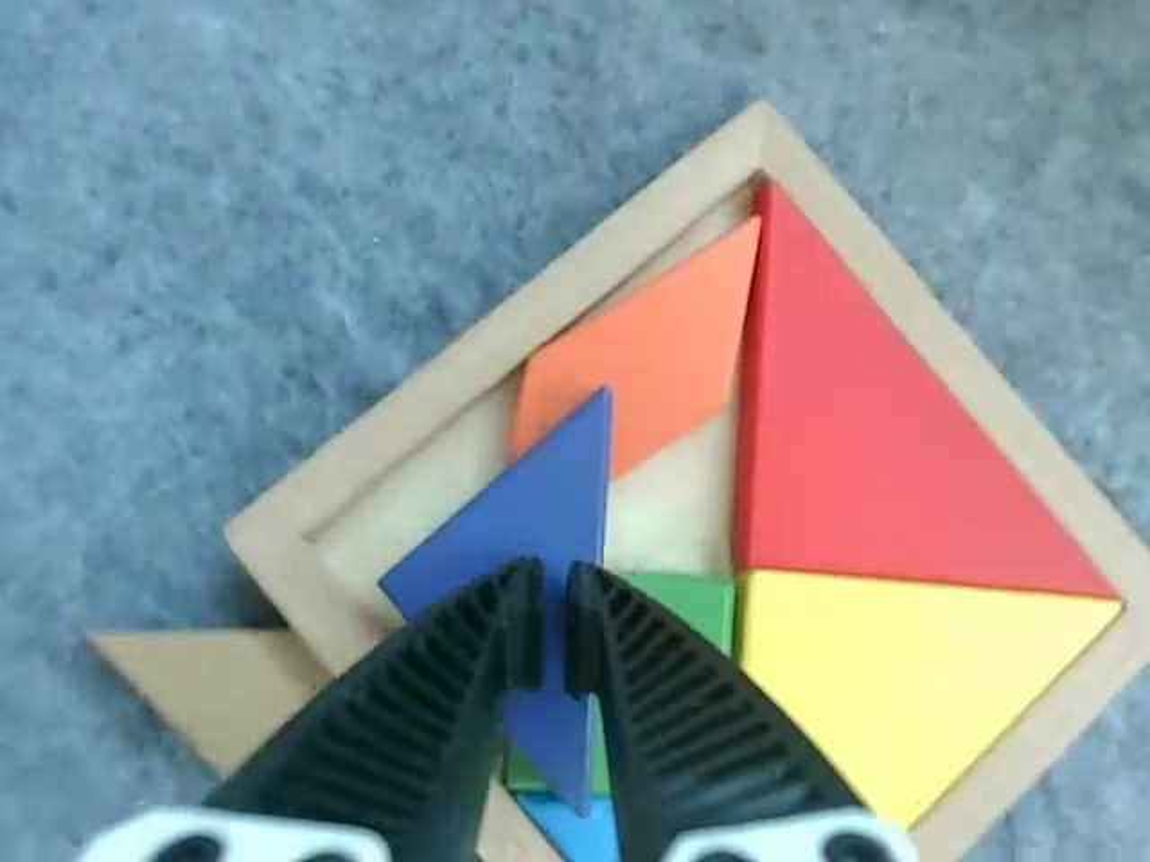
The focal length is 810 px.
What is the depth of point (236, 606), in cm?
14.4
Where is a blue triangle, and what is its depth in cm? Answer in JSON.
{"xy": [545, 510], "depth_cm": 12.5}
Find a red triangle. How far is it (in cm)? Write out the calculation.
Position in the image: (868, 474)
Edge pixels: (736, 559), (944, 387)
Size in pixels = √((944 - 736)² + (559 - 387)²) = 270 px
True size ≈ 4.9 cm
Distance = focal length · true size / size in pixels = 810 · 4.9 / 270 = 14.7 cm
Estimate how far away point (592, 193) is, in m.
0.155
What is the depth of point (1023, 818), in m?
0.147
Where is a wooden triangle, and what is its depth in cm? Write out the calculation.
Position in the image: (904, 677)
Edge pixels: (912, 823), (933, 584)
Size in pixels = √((933 - 912)² + (823 - 584)²) = 240 px
True size ≈ 4.0 cm
Distance = focal length · true size / size in pixels = 810 · 4.0 / 240 = 13.5 cm
